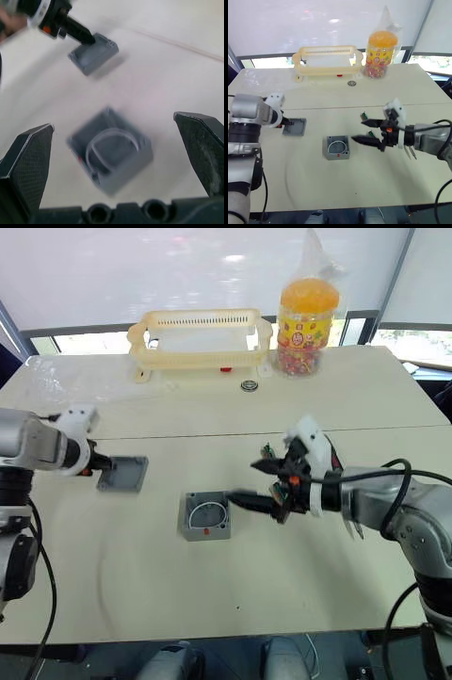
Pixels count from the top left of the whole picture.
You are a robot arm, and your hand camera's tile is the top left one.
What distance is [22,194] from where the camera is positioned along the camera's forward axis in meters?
0.063

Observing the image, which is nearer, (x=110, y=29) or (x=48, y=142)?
(x=48, y=142)

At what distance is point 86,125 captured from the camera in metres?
0.219

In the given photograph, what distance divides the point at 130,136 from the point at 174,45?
0.631 ft

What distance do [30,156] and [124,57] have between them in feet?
0.919

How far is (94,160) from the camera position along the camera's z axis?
0.682 ft

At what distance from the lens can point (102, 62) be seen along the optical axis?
0.324m

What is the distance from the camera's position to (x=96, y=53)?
1.081ft

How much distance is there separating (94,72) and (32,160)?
0.258 m

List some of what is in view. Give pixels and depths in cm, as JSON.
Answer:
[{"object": "box", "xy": [110, 153], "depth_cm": 21.1}, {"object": "lid", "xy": [92, 53], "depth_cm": 33.3}]

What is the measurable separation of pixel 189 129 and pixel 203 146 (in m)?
0.013

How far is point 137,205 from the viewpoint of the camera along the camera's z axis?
0.063 meters

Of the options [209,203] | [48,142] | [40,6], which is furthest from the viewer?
[40,6]

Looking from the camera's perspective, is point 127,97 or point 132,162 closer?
point 132,162

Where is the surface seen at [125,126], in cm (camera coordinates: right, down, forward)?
(1.5, 1.6, 21.1)

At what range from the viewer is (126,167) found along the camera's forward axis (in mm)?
187

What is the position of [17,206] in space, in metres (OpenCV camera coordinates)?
(-0.033, 0.033, 0.062)

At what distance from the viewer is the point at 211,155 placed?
73 mm
